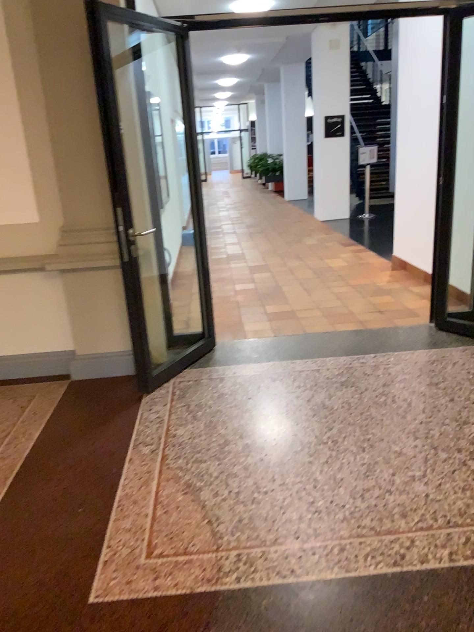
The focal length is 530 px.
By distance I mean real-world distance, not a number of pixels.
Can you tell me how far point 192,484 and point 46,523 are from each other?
654 millimetres

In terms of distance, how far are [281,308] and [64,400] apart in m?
2.24

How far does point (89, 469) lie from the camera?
2.65 m

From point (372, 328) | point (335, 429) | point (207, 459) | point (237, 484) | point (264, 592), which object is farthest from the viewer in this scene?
point (372, 328)

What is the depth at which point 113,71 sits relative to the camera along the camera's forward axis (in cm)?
331

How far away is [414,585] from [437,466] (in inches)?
29.8

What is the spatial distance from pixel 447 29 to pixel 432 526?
3211mm

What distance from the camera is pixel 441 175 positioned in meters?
3.75

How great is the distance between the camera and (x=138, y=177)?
3619 mm

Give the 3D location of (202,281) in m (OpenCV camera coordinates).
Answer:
(-0.25, -0.20, 3.86)

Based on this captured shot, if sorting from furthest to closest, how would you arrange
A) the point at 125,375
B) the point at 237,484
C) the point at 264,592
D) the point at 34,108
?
the point at 125,375
the point at 34,108
the point at 237,484
the point at 264,592

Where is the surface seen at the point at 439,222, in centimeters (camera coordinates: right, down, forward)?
(151, -64, 390)

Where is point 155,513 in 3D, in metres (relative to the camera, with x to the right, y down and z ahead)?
(-0.35, 0.89, 2.29)

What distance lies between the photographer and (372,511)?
7.27 feet

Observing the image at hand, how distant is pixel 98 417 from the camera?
3.19m

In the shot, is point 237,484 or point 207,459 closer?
point 237,484

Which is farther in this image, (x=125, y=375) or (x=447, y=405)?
(x=125, y=375)

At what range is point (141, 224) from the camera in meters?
3.66

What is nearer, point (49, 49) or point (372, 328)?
point (49, 49)

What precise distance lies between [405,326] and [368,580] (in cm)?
274

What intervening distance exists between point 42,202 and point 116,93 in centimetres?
87

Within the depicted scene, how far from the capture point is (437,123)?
146 inches

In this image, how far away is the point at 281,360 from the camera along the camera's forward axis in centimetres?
387
